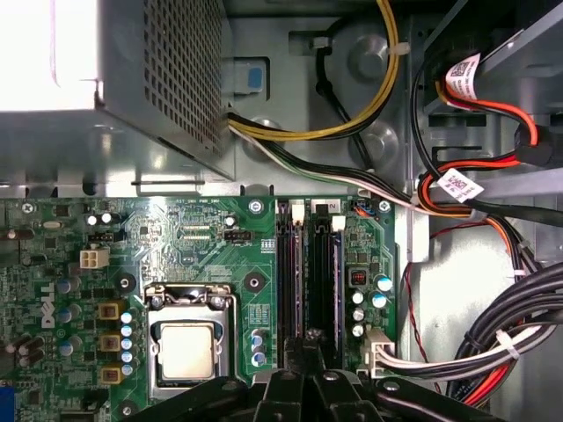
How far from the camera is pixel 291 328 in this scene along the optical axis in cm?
18.3

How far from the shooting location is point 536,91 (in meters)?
0.162

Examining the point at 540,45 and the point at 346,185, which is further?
the point at 346,185

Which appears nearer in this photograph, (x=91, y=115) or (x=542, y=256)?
(x=91, y=115)

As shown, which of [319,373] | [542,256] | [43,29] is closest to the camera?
[43,29]

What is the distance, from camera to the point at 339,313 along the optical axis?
0.175 m

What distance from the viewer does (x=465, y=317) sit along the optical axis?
0.695ft

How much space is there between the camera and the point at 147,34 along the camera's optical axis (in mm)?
77

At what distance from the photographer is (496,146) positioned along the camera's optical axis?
20.0 centimetres

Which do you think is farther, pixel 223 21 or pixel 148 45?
pixel 223 21

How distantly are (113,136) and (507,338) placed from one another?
0.162 m

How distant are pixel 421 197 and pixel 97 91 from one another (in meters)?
0.156

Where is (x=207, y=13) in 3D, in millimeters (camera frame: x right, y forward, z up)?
(-30, 140, 82)

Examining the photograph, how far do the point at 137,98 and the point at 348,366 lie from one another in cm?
17.2

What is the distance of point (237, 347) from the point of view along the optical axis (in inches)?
7.77

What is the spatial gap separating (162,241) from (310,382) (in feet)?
0.408

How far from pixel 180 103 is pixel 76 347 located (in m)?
0.170

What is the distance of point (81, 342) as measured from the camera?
0.201m

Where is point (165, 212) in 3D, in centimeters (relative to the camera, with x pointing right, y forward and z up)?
(-6.6, 20.0, 0.2)

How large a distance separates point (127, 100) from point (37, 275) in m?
0.184

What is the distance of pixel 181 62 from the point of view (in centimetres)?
10.4

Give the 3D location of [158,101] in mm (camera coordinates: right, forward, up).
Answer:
(-30, 85, 28)

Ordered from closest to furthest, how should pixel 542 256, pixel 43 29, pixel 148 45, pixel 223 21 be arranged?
pixel 43 29, pixel 148 45, pixel 542 256, pixel 223 21
